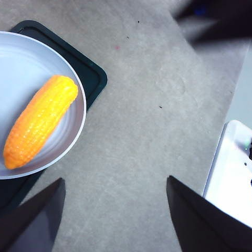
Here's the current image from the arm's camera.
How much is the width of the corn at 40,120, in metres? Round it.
0.04 m
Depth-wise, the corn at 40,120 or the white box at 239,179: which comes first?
the corn
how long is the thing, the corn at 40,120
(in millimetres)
136 mm
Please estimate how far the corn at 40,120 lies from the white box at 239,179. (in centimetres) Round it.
36 cm
